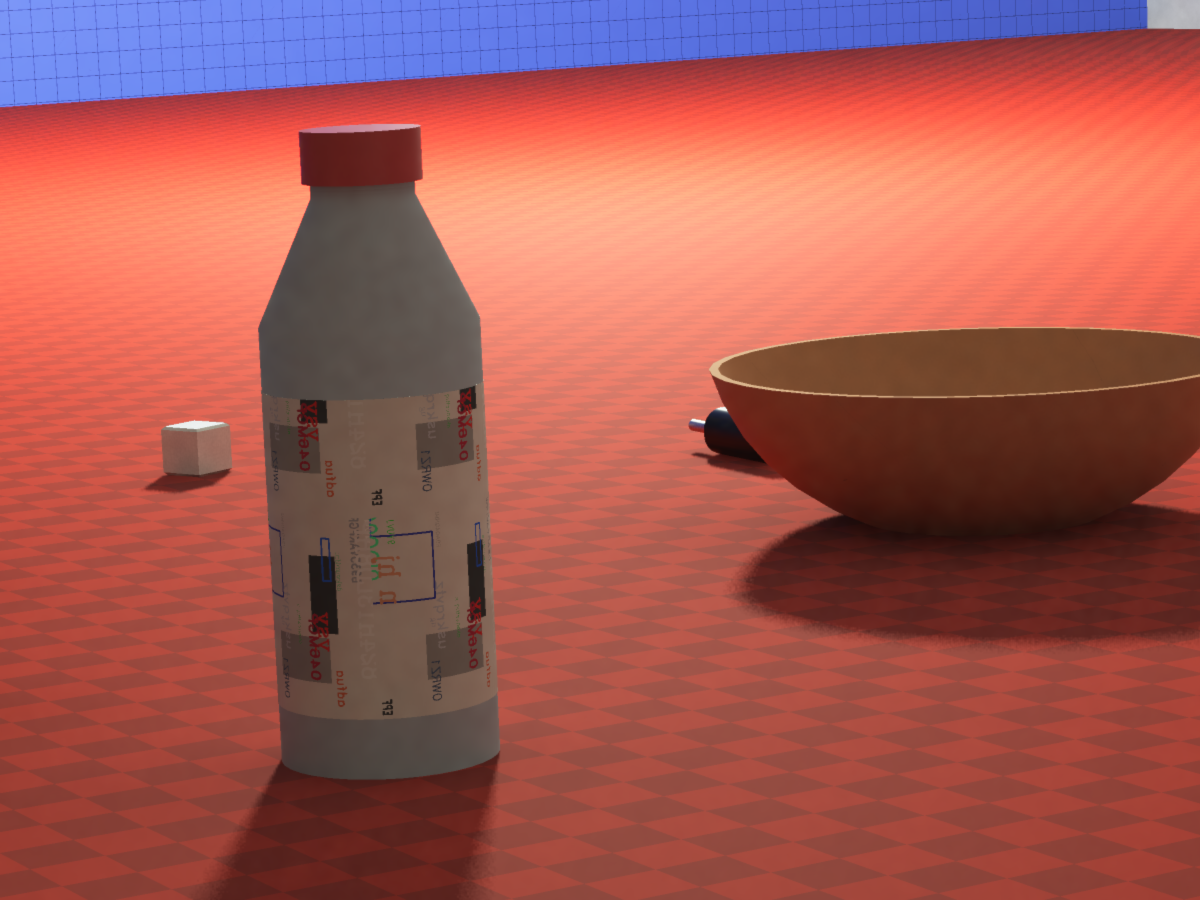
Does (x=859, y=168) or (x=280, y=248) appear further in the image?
(x=859, y=168)

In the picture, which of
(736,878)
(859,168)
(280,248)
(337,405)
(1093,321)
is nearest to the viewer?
(736,878)

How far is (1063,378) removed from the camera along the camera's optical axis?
4.239 ft

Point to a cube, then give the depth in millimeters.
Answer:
(196, 448), 1378 millimeters

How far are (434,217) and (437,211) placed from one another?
4.8 centimetres

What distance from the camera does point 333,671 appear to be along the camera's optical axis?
2.918ft

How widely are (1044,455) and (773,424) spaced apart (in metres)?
0.090

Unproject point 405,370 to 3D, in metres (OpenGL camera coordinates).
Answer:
(-0.047, 0.019, -0.878)

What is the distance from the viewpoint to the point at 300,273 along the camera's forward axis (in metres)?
0.886

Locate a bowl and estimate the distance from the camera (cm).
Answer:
[971, 439], 114.0 cm

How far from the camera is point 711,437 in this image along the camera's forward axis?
1377mm

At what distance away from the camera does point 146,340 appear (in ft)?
6.015

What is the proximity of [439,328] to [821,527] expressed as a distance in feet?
1.176

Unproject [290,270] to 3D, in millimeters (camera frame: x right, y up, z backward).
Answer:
(-75, 44, -889)

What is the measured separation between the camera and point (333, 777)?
35.21 inches

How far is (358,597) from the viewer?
2.902 ft

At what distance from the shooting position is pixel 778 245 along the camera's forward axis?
2189 mm

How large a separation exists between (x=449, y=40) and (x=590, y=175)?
1.734 m

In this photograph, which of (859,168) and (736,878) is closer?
(736,878)
